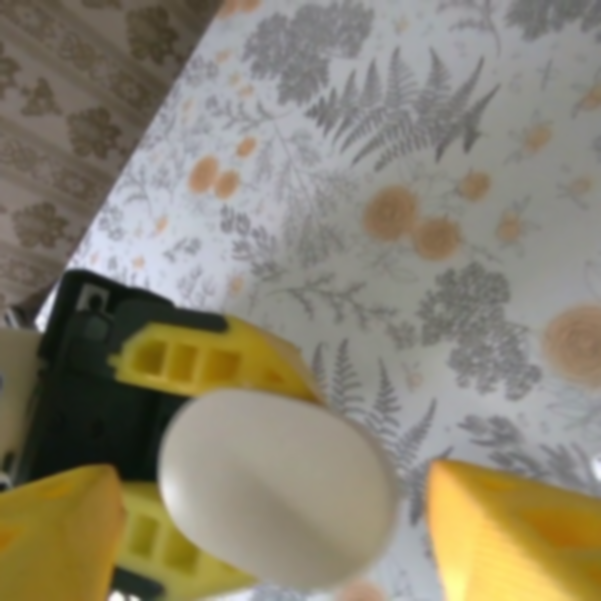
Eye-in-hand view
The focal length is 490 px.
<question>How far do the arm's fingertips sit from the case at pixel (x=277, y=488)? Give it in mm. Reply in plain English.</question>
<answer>About 19 millimetres from the case at pixel (x=277, y=488).</answer>
